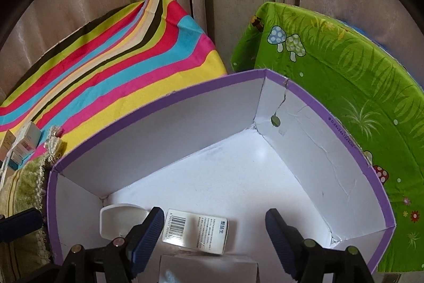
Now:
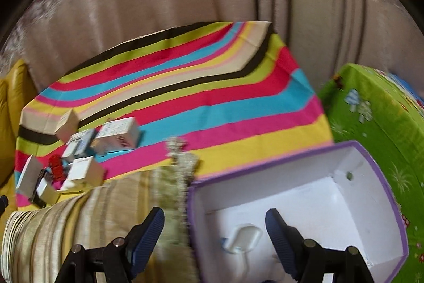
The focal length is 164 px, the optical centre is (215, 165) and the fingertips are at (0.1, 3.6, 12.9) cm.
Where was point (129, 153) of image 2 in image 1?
[32, 154]
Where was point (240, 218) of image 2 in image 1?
[131, 199]
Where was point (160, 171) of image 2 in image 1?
[28, 163]
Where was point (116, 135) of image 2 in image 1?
[19, 142]
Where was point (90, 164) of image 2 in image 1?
[5, 174]
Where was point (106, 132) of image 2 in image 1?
[16, 142]
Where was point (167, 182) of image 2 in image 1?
[30, 171]
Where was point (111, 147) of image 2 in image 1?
[23, 154]
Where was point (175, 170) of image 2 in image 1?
[40, 158]
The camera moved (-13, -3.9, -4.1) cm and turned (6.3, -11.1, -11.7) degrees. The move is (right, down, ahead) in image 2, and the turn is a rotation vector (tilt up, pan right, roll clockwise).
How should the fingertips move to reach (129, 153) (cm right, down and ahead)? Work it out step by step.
Match in image 1: (32, 154)
Lens distortion: too large to triangulate
Depth by eye ≈ 24.5 cm
Right of the camera ≈ -14.3 cm
Down from the camera ≈ -2.0 cm
From the fingertips = (right, down, depth) - fingertips = (-14.3, -2.0, 24.5) - (0.1, 3.6, 12.9) = (-14.4, -5.6, 11.6) cm
Between the fingers? no
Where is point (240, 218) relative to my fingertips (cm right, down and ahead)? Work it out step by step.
Match in image 1: (131, 199)
Lens distortion: too large to triangulate
Depth by eye ≈ 27.2 cm
Right of the camera ≈ 4.4 cm
Down from the camera ≈ 9.2 cm
From the fingertips = (right, down, depth) - fingertips = (4.4, 9.2, 27.2) - (0.1, 3.6, 12.9) = (4.3, 5.6, 14.3) cm
Between the fingers? no
